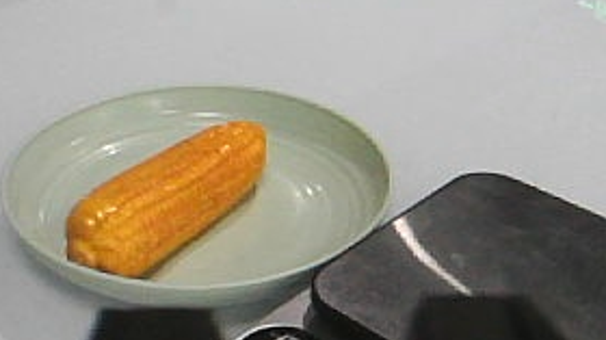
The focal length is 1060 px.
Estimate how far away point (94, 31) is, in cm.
77.2
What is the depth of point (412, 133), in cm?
64.7
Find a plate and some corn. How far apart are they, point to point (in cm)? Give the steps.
Plate: pixel (319, 200), depth ≈ 56.2 cm
Corn: pixel (163, 200), depth ≈ 49.7 cm
Gap in the image plane ≈ 7.5 cm
Depth gap = 56.2 − 49.7 = 6.5 cm
Distance = √(gap in the image plane² + depth gap²) = √(7.5² + 6.5²) = 9.9 cm
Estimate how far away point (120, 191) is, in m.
0.492
